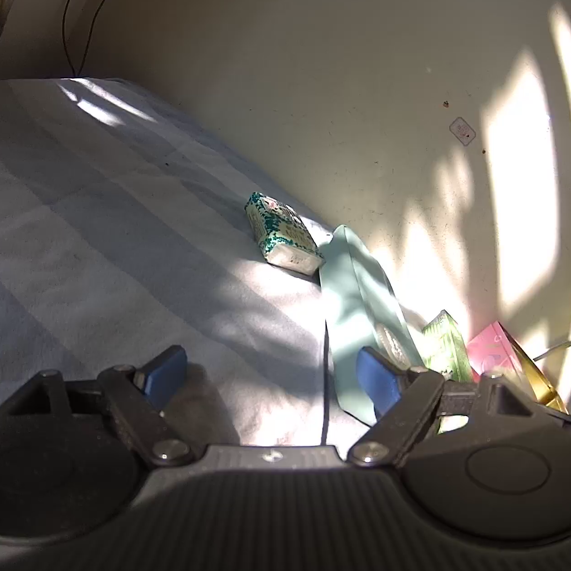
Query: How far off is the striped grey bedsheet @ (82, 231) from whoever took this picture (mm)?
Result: I'd estimate 179 millimetres.
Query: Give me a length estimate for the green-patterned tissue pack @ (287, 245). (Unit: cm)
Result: I'd say 8.7 centimetres.
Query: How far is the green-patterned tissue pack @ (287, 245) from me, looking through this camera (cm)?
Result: That's 27.8 centimetres.
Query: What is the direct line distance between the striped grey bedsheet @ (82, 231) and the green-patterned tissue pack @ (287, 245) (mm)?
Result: roughly 159 millimetres
